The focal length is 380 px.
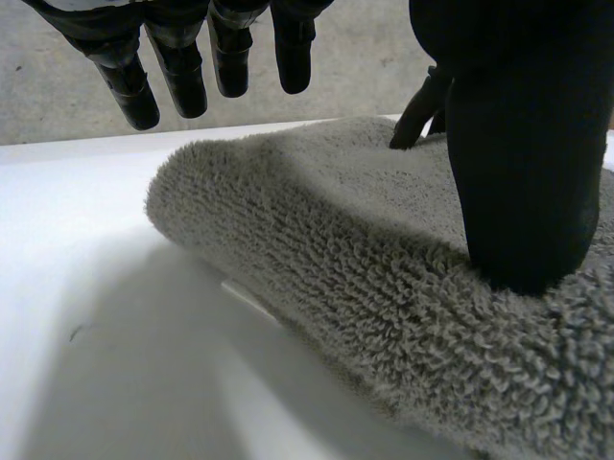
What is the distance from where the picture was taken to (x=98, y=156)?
0.479 metres

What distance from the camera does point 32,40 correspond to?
19.78 inches

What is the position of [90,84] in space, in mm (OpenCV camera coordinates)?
(-320, -219, 551)

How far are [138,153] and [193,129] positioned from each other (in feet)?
0.515

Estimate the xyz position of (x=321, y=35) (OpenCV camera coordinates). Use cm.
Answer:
(2.6, -36.3, 68.8)

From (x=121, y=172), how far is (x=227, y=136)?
0.664 feet

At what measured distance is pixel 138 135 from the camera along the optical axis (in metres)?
0.594

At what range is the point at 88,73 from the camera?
545 mm

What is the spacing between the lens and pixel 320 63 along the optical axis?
2.319ft

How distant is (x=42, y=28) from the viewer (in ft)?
1.650

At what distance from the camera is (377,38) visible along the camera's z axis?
2.439 feet

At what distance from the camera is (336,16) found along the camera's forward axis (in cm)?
68.7

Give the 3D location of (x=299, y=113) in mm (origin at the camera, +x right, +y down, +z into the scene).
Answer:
(-16, -230, 723)

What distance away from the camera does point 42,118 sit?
0.538m
